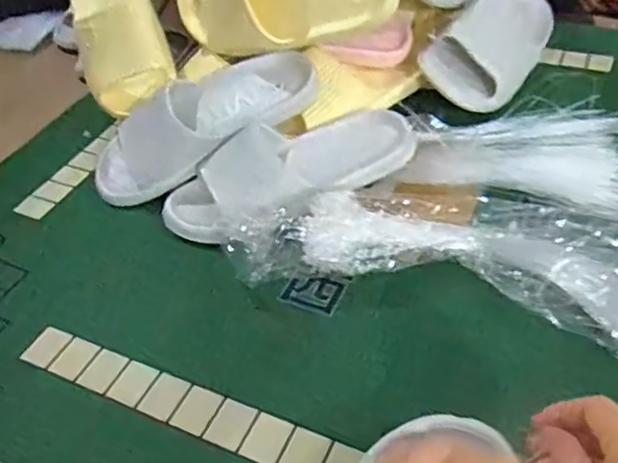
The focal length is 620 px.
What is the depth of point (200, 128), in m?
0.629
